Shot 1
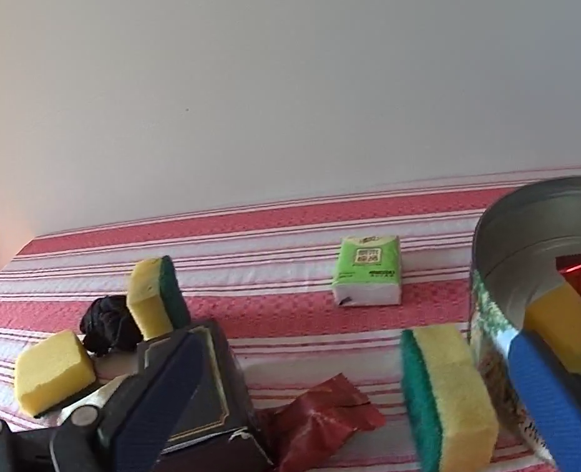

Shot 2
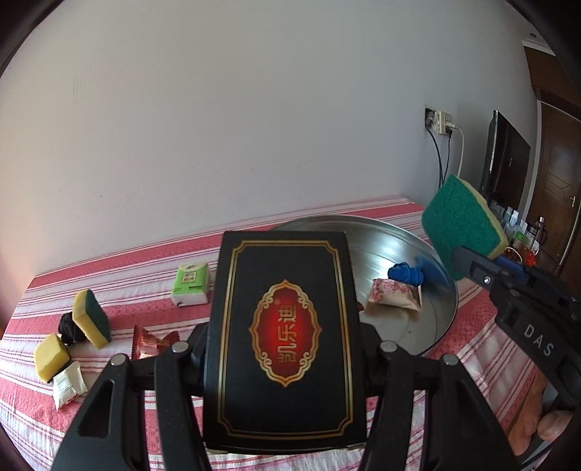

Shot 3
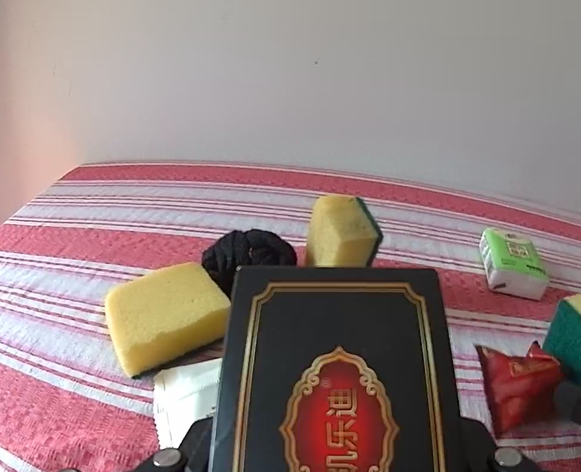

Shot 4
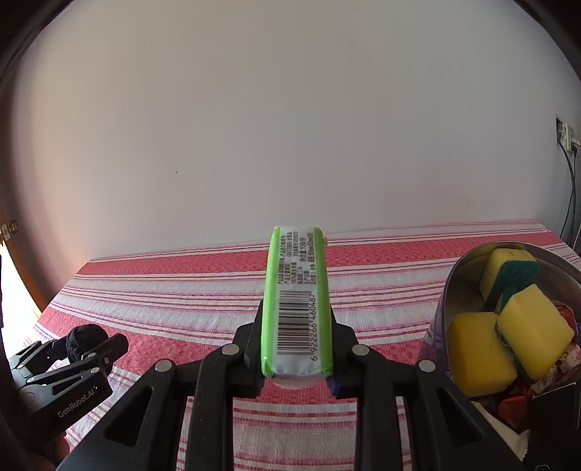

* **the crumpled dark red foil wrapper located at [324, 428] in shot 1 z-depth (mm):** 169
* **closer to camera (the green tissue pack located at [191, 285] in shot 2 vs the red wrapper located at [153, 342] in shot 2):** red wrapper
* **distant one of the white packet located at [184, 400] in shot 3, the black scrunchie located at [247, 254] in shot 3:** black scrunchie
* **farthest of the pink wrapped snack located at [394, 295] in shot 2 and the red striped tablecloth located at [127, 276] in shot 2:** red striped tablecloth
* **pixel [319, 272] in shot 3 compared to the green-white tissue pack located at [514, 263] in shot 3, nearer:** pixel [319, 272] in shot 3
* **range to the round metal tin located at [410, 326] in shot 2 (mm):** 230
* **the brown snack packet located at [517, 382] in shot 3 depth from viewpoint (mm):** 147
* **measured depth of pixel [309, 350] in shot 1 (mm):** 256
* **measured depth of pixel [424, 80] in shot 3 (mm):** 383
